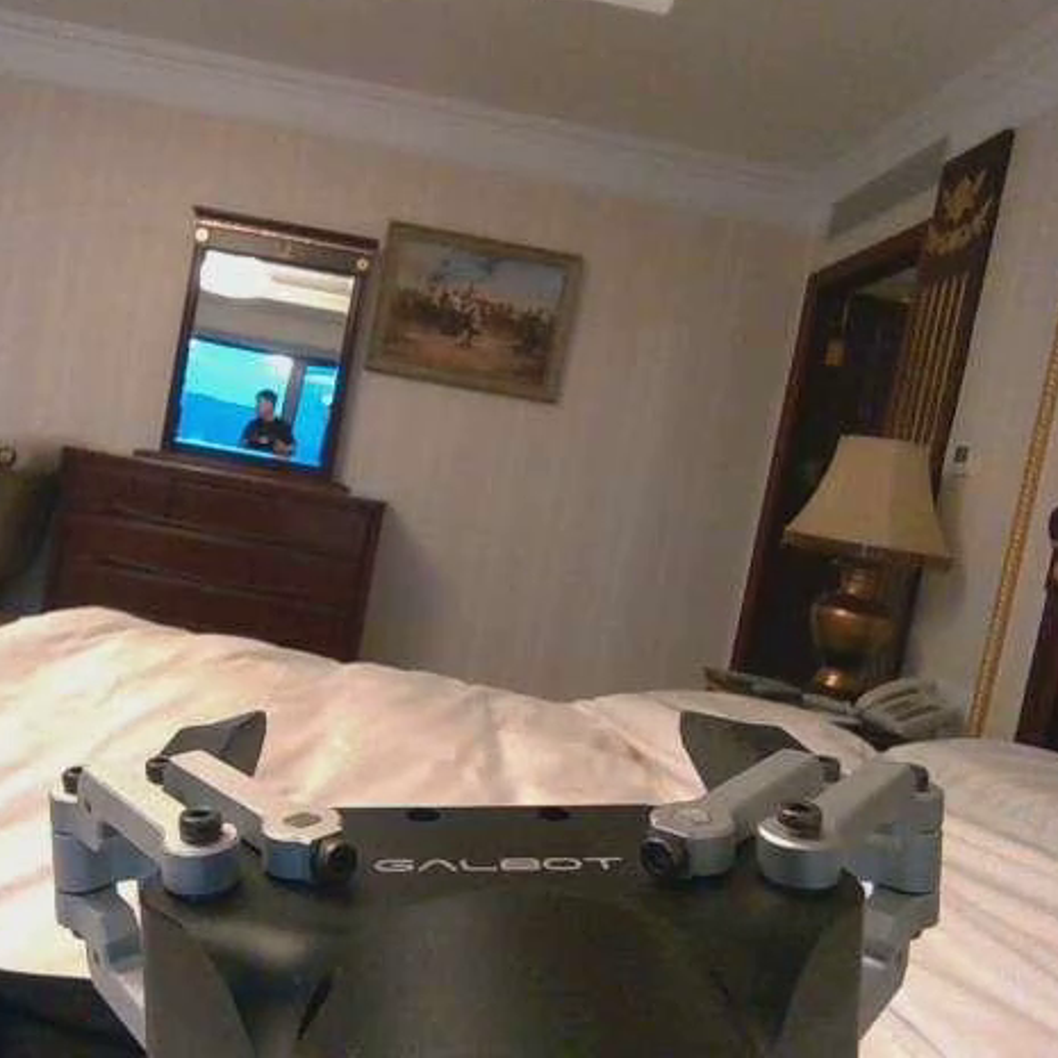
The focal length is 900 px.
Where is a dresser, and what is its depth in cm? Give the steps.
Pixel: (199, 547)
Opposite edges: (58, 520), (369, 576)
Size in the image = sqrt((369 - 58)^2 + (576 - 520)^2) = 316 px
True size: about 109.5 cm
Distance = focal length * true size / size in the image = 900 * 109.5 / 316 = 311.9 cm
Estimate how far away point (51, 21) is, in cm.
345.1
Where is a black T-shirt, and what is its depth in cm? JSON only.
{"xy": [265, 433], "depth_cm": 357.3}
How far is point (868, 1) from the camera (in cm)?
244.5
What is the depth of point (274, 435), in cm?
357.5
